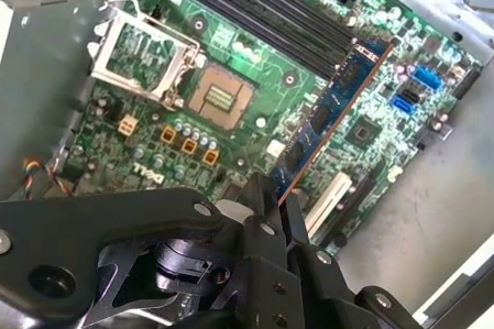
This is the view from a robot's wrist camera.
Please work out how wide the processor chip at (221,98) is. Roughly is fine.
4 centimeters, roughly.
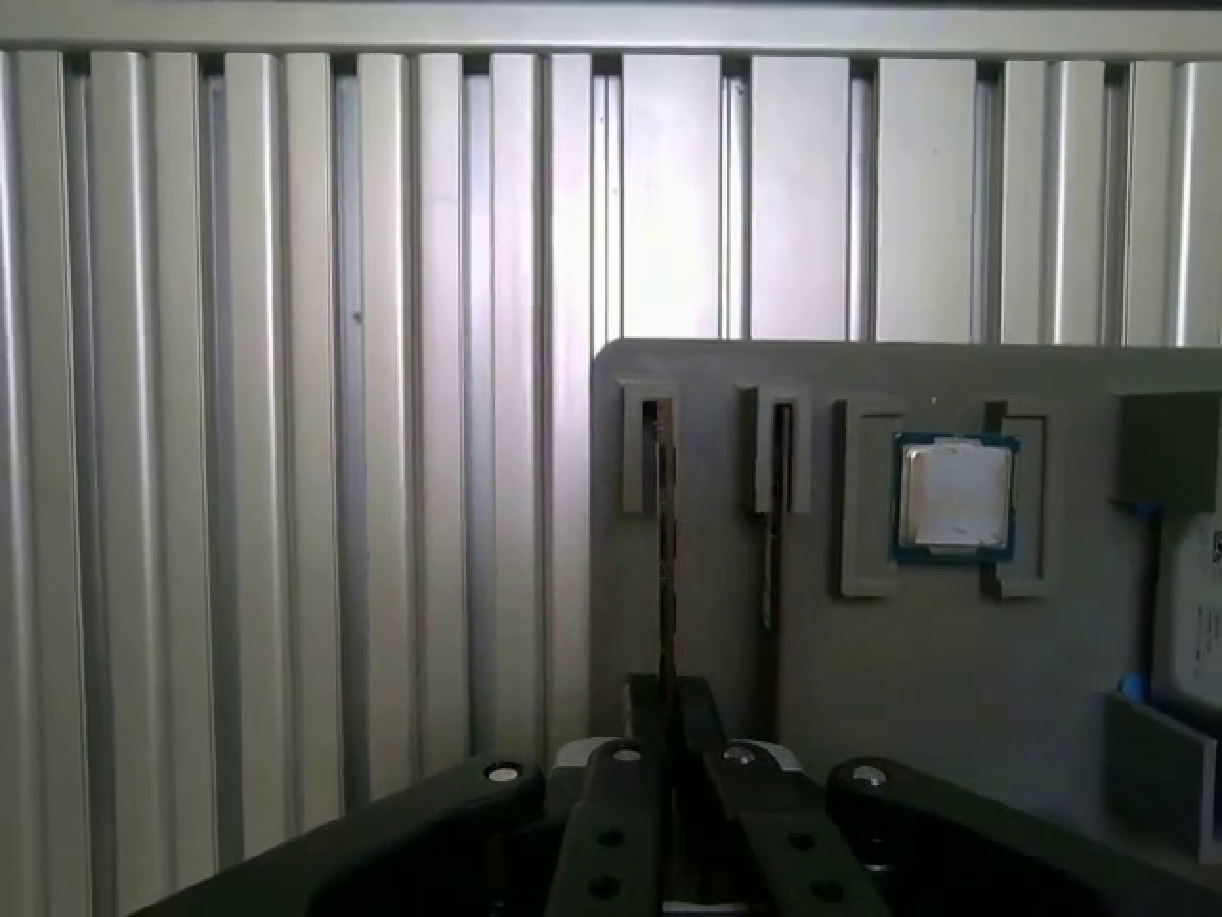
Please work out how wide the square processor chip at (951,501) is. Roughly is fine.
3 centimeters, roughly.
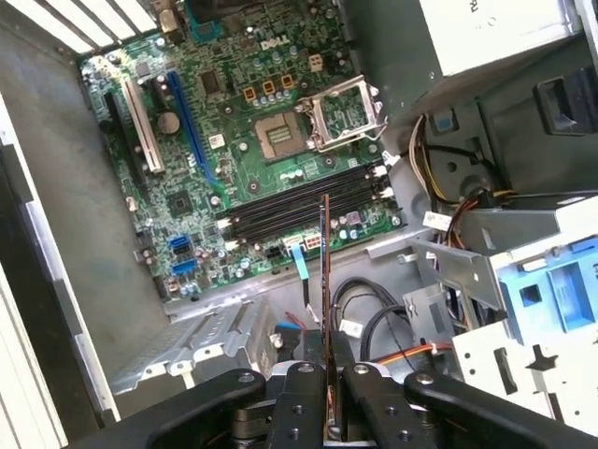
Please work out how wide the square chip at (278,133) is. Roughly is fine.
4 centimeters, roughly.
